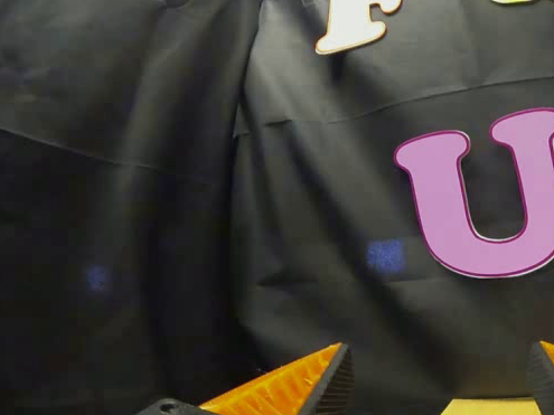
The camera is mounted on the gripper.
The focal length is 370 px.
distance from camera to the spot at 179,173: 74.4 cm
estimated depth of the spot at 163,56: 71.6 cm
the spot at 550,253 depth value: 44.6 cm
the spot at 195,298 depth estimate: 74.1 cm
the spot at 232,3 distance from lens: 84.9 cm
measured distance the spot at 365,316 to the spot at 232,3: 93.7 cm
closer to camera (the spot at 365,316 vs the spot at 259,41): The spot at 365,316
